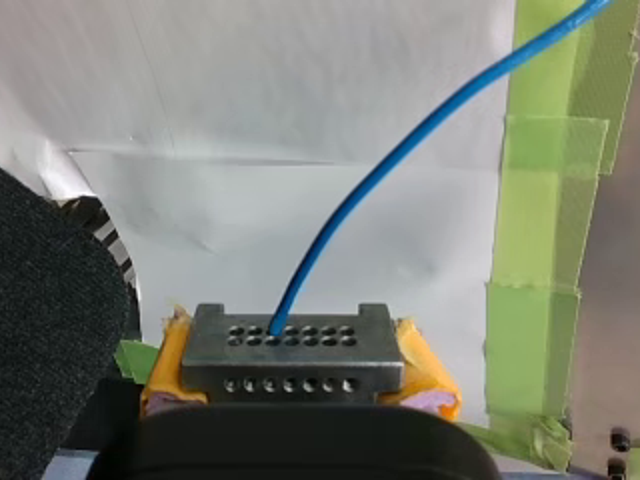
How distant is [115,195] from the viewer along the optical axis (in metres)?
0.404

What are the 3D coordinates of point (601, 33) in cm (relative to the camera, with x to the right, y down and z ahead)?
(10.2, -7.5, 22.9)

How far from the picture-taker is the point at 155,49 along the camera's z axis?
0.315 metres

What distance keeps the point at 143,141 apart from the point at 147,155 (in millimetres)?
10

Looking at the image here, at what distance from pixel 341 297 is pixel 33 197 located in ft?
0.762

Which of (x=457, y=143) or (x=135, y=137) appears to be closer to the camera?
(x=457, y=143)

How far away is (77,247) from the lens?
0.426 m

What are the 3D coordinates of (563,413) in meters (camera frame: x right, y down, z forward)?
(0.142, 0.101, 0.361)

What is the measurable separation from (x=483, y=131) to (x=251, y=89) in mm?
116

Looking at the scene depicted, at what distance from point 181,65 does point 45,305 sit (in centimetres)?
19.3

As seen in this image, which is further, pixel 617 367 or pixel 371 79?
pixel 617 367

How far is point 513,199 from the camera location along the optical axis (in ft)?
0.924

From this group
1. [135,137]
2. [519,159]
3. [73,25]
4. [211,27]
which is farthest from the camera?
[135,137]

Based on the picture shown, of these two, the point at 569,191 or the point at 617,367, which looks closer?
the point at 569,191

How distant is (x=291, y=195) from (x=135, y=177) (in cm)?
11.5

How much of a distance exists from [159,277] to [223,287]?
0.059m

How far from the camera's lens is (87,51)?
332 mm

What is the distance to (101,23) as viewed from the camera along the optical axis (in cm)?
31.6

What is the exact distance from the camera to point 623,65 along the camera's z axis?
9.19 inches

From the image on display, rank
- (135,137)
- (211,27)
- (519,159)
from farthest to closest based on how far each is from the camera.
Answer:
(135,137)
(211,27)
(519,159)

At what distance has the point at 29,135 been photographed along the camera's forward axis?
0.394 metres

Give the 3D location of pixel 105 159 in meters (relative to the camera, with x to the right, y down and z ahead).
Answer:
(-0.140, -0.053, 0.385)

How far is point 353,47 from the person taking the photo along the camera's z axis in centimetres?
27.0
